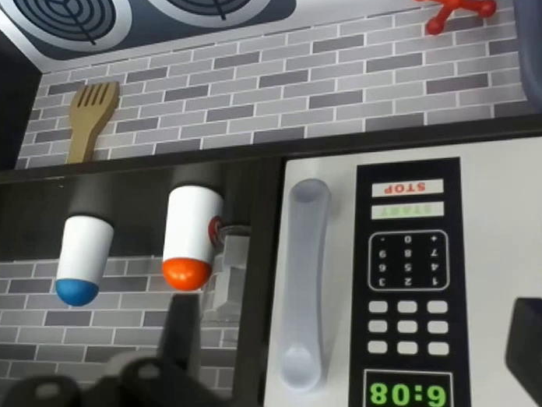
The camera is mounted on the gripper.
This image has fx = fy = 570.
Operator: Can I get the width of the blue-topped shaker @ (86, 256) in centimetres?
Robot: 3.0 cm
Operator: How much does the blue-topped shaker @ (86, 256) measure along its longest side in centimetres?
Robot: 6.1 cm
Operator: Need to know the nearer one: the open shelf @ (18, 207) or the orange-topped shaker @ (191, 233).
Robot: the orange-topped shaker
